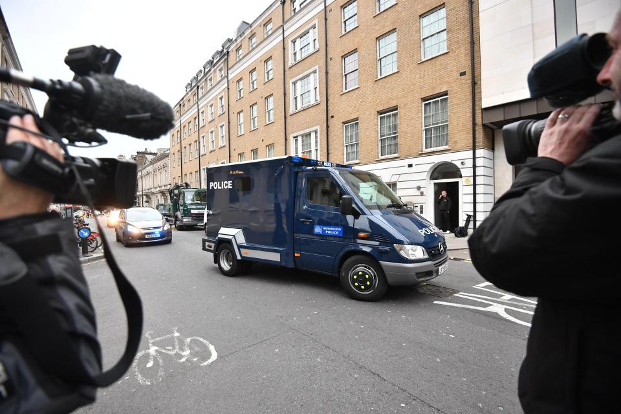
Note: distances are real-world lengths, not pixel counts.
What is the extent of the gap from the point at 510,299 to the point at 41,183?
19.3ft

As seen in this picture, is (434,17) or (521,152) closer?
(521,152)

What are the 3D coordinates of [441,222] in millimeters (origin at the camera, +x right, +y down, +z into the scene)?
(5837, 677, 13688)

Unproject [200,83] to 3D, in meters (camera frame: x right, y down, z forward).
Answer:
(-12.65, -14.29, 35.44)

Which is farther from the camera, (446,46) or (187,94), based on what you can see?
(187,94)

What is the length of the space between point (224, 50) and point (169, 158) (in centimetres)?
2436

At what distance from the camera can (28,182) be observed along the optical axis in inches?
35.8

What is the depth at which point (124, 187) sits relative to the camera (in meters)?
1.25

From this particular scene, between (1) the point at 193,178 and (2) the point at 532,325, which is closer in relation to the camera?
(2) the point at 532,325

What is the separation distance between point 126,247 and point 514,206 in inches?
543

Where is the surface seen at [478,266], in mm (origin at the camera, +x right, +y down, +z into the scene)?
(626, 223, 1146)

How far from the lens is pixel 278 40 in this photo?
22062 millimetres

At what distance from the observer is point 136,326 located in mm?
1157

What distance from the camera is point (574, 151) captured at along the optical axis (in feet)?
3.31

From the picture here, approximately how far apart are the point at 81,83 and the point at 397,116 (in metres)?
15.1

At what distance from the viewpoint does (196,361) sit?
10.2 feet

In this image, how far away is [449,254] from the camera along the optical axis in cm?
935

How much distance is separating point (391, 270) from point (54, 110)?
436cm

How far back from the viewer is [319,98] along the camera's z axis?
1897 cm

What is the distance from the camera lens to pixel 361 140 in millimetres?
16344

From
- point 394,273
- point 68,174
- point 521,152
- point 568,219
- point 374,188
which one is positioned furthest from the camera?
point 374,188

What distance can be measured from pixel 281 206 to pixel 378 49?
1309cm

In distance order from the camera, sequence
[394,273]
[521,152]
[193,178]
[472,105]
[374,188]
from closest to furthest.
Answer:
[521,152] < [394,273] < [374,188] < [472,105] < [193,178]
